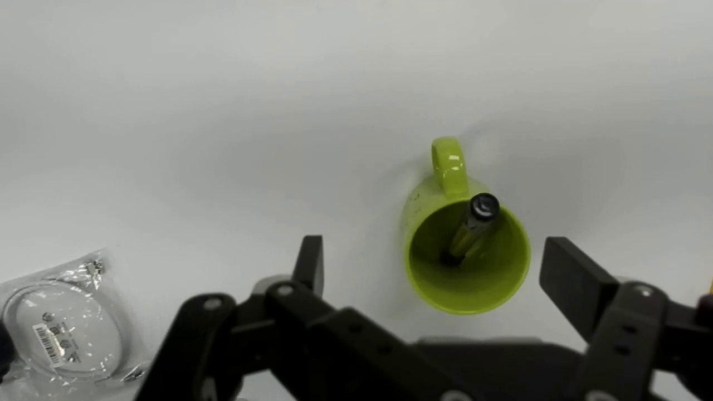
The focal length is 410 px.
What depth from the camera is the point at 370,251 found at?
38.3 centimetres

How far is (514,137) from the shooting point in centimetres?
34.7

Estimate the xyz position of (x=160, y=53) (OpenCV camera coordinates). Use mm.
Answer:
(-171, -129, 352)

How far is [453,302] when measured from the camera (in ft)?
0.979

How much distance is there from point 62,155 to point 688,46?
0.544 m

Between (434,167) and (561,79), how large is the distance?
0.127 meters

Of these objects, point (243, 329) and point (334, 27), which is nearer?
point (243, 329)

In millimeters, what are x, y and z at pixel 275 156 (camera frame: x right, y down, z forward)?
(-75, -41, 367)

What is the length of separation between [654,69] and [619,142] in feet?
0.198

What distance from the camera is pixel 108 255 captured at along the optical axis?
407mm

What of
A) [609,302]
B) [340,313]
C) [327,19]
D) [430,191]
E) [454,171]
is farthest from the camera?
[327,19]

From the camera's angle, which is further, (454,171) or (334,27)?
(334,27)

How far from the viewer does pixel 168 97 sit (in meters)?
0.361

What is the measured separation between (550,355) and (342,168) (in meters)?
0.286

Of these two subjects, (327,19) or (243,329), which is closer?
(243,329)

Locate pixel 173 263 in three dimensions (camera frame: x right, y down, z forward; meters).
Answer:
(-0.183, 0.060, 0.403)

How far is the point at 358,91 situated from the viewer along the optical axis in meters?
0.347

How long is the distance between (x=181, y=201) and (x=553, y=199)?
33.8cm

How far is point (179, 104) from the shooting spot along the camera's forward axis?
0.362 meters

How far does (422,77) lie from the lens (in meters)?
0.340

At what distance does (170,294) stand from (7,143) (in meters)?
0.206

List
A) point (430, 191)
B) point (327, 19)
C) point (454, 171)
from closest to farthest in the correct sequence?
point (454, 171)
point (430, 191)
point (327, 19)

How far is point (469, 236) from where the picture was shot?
27.9 cm
